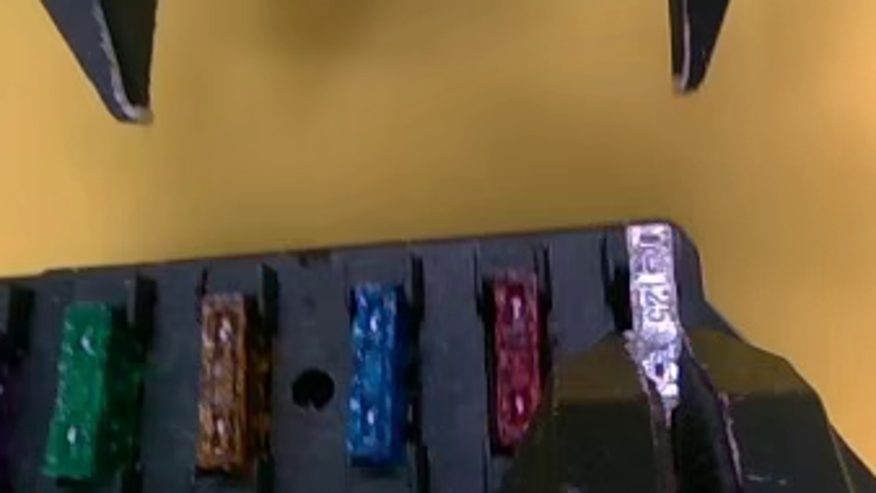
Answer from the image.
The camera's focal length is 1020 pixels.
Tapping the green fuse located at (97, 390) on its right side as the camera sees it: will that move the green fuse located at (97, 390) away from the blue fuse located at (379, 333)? Yes
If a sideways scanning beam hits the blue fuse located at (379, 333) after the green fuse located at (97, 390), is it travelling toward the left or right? Right
